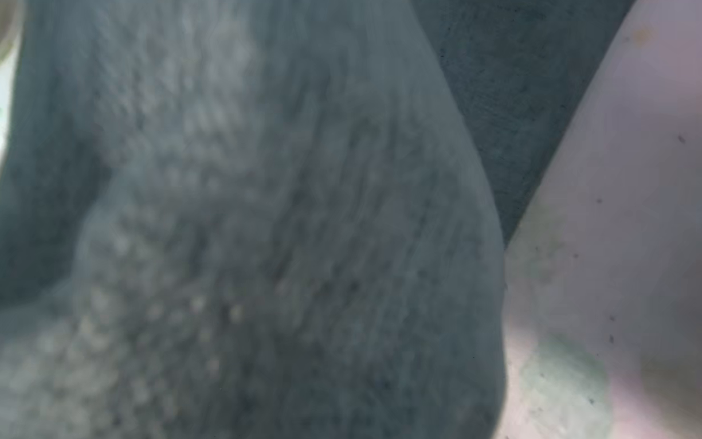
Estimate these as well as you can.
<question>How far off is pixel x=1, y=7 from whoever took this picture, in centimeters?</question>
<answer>31.9</answer>
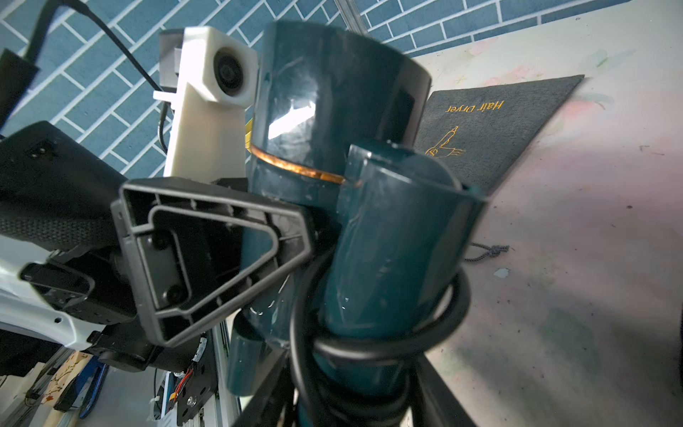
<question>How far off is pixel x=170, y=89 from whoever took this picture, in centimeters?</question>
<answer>12.1</answer>
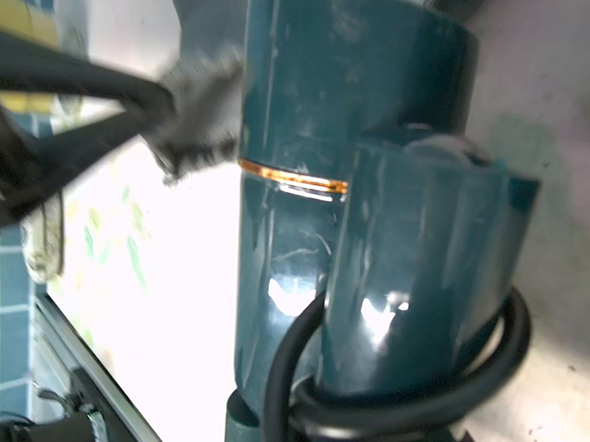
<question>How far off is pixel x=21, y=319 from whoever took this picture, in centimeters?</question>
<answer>65.7</answer>
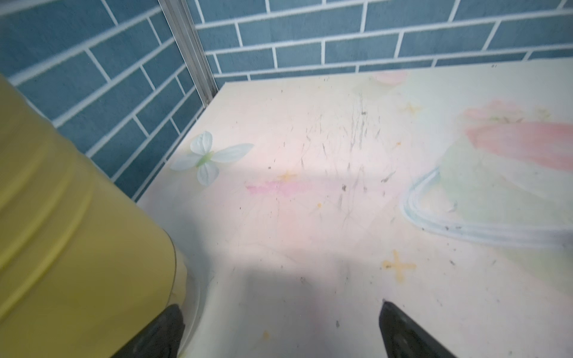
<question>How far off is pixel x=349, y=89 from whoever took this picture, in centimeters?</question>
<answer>32.7</answer>
